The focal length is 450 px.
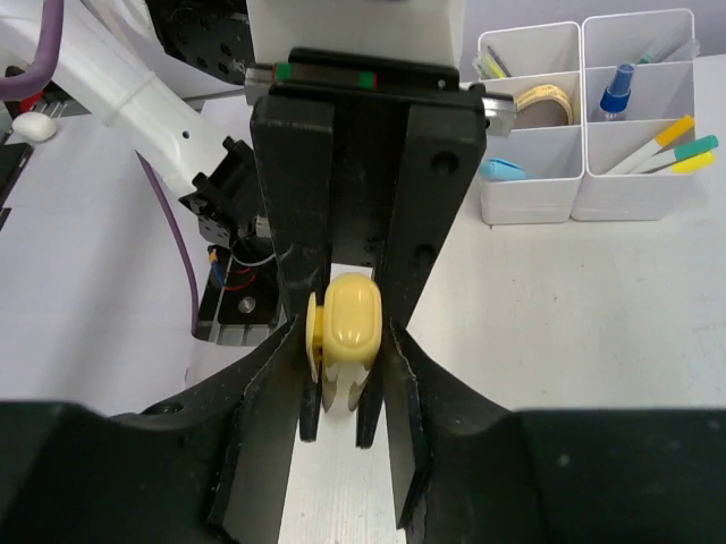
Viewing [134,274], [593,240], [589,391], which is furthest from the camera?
[134,274]

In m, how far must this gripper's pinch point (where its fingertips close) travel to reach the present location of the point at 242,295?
0.376

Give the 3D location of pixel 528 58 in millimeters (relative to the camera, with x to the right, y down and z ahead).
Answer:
(171, -229, 457)

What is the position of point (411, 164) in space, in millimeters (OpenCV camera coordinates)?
(13, -31, 121)

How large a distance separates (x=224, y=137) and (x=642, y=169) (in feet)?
1.300

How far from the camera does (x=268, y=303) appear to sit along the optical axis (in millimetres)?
491

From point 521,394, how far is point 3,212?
0.783 meters

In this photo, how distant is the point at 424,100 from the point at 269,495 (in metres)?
0.105

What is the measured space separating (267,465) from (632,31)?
519mm

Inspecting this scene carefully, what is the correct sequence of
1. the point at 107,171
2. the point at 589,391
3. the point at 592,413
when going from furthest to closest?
1. the point at 107,171
2. the point at 589,391
3. the point at 592,413

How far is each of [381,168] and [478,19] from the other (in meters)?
0.565

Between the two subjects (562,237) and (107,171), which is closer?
(562,237)

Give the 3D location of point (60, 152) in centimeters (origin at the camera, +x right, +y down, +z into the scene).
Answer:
(-50.1, -20.9, 72.7)

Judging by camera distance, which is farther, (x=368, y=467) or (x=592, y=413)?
(x=368, y=467)

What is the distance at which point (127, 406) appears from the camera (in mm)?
473

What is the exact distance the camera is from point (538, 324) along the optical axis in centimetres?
42.5

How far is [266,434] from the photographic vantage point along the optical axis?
9.1cm

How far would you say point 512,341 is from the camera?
1.385 ft

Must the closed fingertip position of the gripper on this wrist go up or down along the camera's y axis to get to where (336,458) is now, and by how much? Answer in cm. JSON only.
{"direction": "down", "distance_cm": 14.6}

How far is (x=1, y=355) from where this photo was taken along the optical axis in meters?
0.543

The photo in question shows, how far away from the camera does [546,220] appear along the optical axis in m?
0.472

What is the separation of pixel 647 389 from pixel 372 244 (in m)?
0.338

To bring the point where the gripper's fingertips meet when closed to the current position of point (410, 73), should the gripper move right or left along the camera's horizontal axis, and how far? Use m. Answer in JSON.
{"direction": "right", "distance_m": 0.020}

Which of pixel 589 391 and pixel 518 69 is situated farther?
pixel 518 69

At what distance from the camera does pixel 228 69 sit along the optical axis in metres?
0.218

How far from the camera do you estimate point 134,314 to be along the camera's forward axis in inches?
20.97

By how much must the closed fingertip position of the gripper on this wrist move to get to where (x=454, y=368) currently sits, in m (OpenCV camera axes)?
(0.092, 0.069, 0.271)
